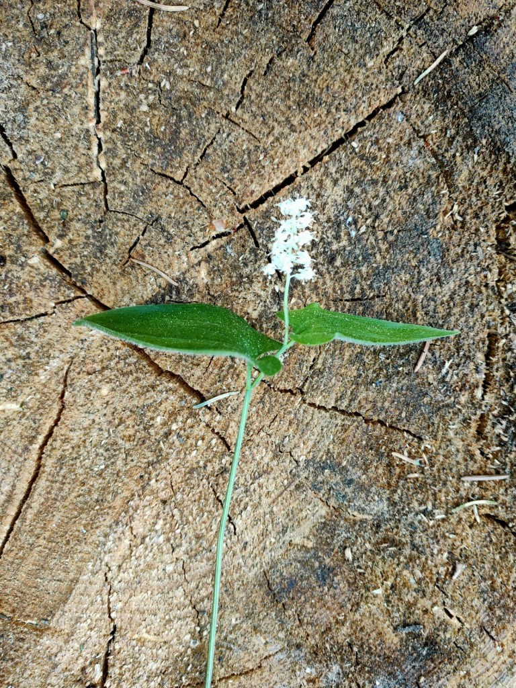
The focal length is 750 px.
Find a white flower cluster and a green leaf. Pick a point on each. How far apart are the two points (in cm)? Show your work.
White flower cluster: at (292, 240), depth ≈ 21.5 cm
Green leaf: at (187, 330), depth ≈ 19.4 cm
Difference in the image plane ≈ 3.8 cm
Depth difference = 21.5 − 19.4 = 2.1 cm
Distance = √(difference in the image plane² + depth difference²) = √(3.8² + 2.1²) = 4.3 cm
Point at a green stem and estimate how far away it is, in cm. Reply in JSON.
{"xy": [230, 491], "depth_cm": 19.4}
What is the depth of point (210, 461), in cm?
22.2
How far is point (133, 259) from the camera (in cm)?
21.8
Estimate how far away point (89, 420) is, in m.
0.218
